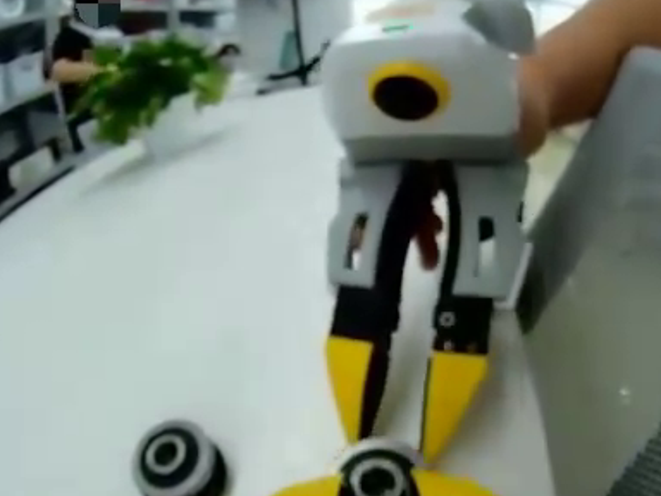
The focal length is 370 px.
Operator: Checking: how far is point 350,395 from my camera right now? I need it in cm.
Robot: 13.6 centimetres.
Operator: Where in the image do you see a metal wheel, and how far from the camera (in cm)?
Robot: 376,488, 10.3 centimetres
Operator: What's the camera's distance to the white table at 64,317? I need it in cm.
Robot: 26.3 centimetres.
Operator: More than 100 centimetres between the camera and the green plant?
Robot: Nope.
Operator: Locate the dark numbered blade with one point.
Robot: I can't tell, because I don't see any dark numbered blade.
